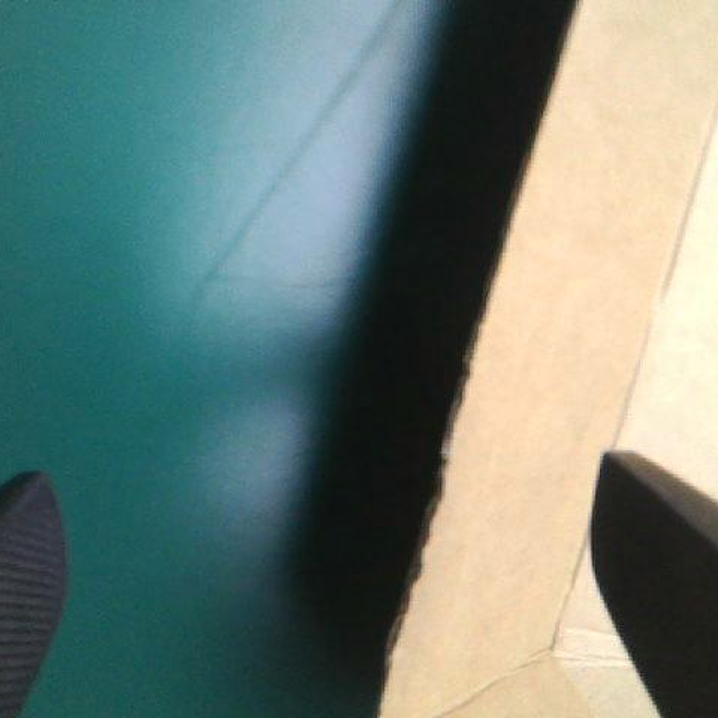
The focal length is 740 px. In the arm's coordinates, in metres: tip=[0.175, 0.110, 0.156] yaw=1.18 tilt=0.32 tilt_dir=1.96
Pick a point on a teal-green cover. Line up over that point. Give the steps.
Teal-green cover: at (71, 225)
Spot straight below the gripper: (250, 396)
Offset right in the picture ≈ -0.044 m
Offset up in the picture ≈ 0.048 m
Picture right, in the arm's axes = (cos(yaw), sin(yaw)) = (cos(1.18), sin(1.18)) = (0.381, 0.925)
Picture up, in the arm's axes = (-sin(yaw), cos(yaw)) = (-0.925, 0.381)
Move = offset right * picture right + offset up * picture up = -0.044 * (0.381, 0.925) + 0.048 * (-0.925, 0.381) = (-0.061, -0.022) m
New position = tip + move = (0.175, 0.110) + (-0.061, -0.022) = (0.114, 0.088) m
Distance to move = sqrt((-0.061)^2 + (-0.022)^2) = 0.065 m
Lined up before the move (within 0.02 m)? 0.065 >= 0.02, so no
